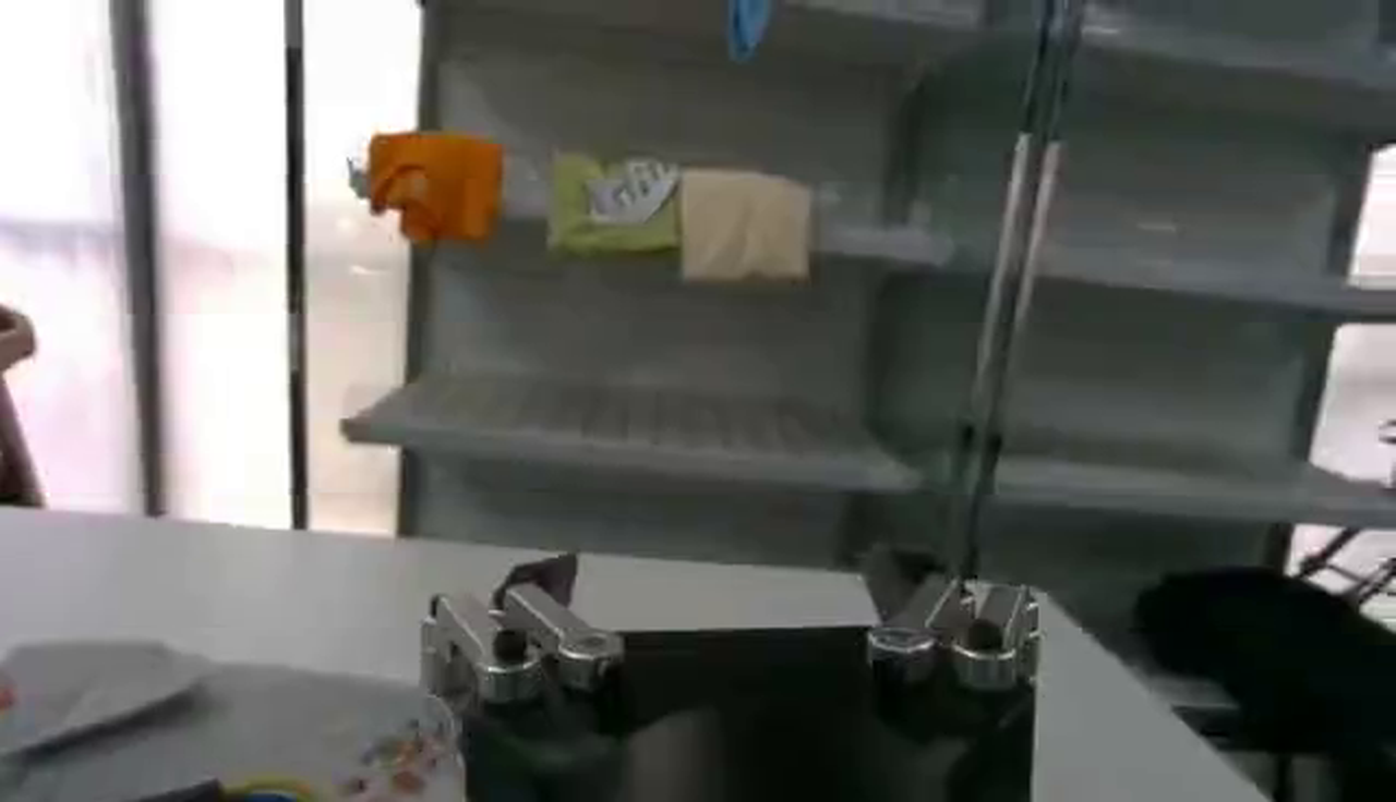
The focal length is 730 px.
- Please work out how wide the fabric near (432, 171) is.
a) 18.5 centimetres b) 40.1 centimetres
- a)
- How far back from the lens is the fabric near (432, 171)?
a) 52.5 centimetres b) 101.1 centimetres
- b)
